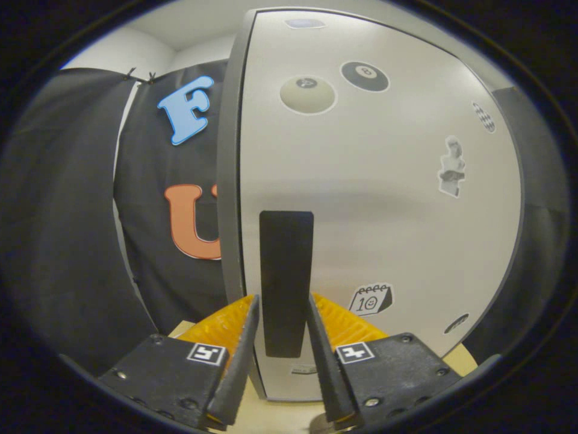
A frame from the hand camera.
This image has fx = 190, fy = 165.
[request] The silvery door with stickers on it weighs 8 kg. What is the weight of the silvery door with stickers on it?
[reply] The silvery door weighs 8 kg.
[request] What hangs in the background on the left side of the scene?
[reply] Black fabric or sheeting hangs there, with large colourful letters on it.
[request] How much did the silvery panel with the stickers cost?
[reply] The photo doesn't show its price, so I can't tell.
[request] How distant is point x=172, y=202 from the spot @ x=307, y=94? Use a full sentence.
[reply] The spot @ x=307, y=94 and point x=172, y=202 are 605 mm apart.
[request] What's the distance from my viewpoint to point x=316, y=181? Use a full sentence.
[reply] Seen from the camera, point x=316, y=181 lies at a depth of 146 mm.
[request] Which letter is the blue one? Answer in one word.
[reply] F
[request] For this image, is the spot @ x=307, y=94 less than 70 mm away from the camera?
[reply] no
